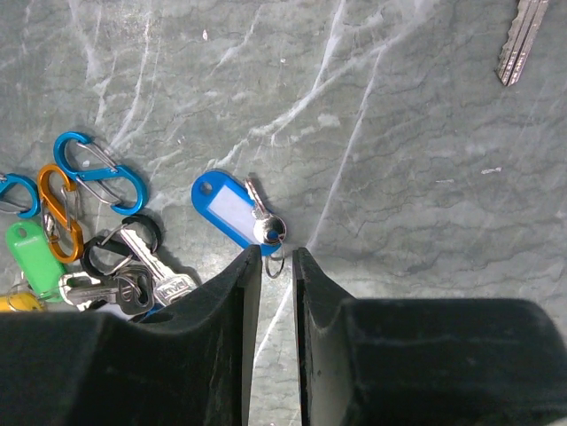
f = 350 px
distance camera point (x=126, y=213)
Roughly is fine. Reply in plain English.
About 17 centimetres.
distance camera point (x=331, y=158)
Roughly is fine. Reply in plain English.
About 15 centimetres.
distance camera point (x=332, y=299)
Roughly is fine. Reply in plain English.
About 9 centimetres.
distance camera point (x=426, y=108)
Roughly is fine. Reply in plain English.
About 13 centimetres.
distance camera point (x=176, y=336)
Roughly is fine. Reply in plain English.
About 4 centimetres.
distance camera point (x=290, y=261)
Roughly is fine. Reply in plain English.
About 16 centimetres.
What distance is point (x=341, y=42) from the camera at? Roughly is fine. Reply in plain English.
That's 13 centimetres.
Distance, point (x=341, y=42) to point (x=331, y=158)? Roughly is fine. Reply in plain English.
Roughly 5 centimetres in a straight line.
